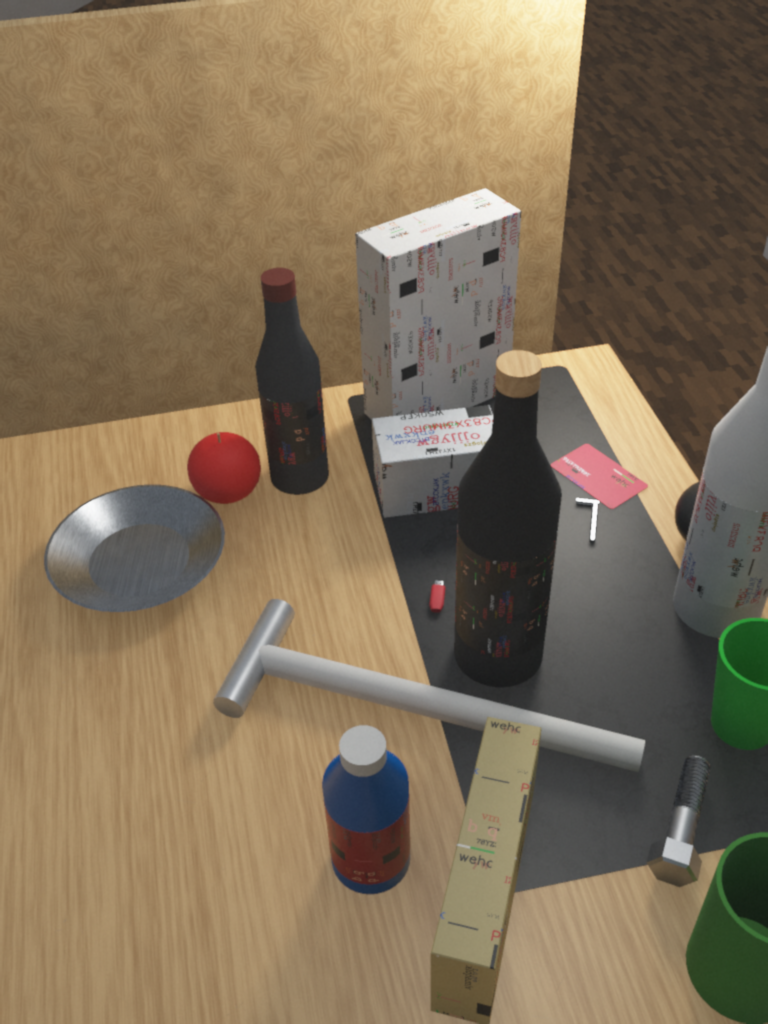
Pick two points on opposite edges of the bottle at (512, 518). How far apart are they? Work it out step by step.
Actual size ≈ 7.3 cm
Opposite edges: (458, 517), (558, 520)
Apparent size = √((558 - 458)² + (520 - 517)²) = 100 px
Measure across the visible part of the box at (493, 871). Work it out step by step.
Actual size ≈ 4.4 cm
Opposite edges: (452, 864), (517, 876)
Apparent size = √((517 - 452)² + (876 - 864)²) = 66 px
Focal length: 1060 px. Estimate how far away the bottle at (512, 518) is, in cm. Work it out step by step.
Distance from the camera = focal length · actual size / apparent size = 1060 · 7.3 / 100 = 77.4 cm
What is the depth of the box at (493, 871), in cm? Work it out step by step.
Distance from the camera = focal length · actual size / apparent size = 1060 · 4.4 / 66 = 70.7 cm
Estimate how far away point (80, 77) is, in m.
1.10
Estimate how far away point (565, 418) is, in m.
1.14
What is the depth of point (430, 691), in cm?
85.1
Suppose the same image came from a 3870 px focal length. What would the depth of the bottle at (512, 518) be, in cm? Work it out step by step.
Distance from the camera = focal length · actual size / apparent size = 3870 · 7.3 / 100 = 282.5 cm
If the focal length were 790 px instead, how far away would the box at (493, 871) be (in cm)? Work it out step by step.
Distance from the camera = focal length · actual size / apparent size = 790 · 4.4 / 66 = 52.7 cm
